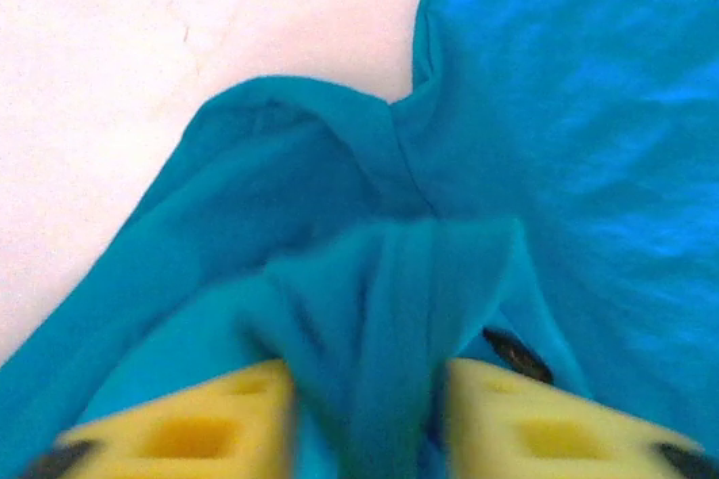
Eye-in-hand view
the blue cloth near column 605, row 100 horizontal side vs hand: right
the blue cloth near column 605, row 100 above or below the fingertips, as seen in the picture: above
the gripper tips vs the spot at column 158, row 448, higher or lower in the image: higher
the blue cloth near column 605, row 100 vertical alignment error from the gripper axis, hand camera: 26mm up
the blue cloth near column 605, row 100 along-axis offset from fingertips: 87mm
